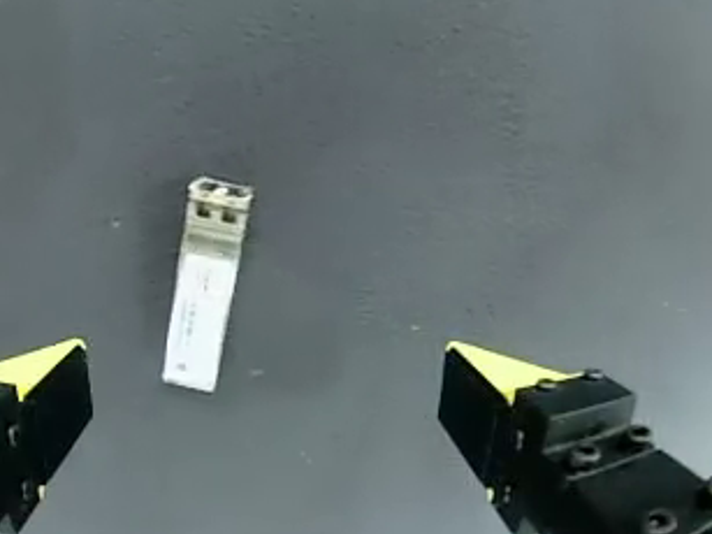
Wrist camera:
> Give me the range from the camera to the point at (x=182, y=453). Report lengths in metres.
0.139 metres
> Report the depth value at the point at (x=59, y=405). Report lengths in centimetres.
8.5 centimetres
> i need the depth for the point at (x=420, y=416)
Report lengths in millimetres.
147 millimetres
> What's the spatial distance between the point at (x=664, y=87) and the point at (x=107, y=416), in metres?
0.206 metres
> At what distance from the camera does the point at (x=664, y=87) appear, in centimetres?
13.3 centimetres
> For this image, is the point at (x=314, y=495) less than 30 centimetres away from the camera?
yep
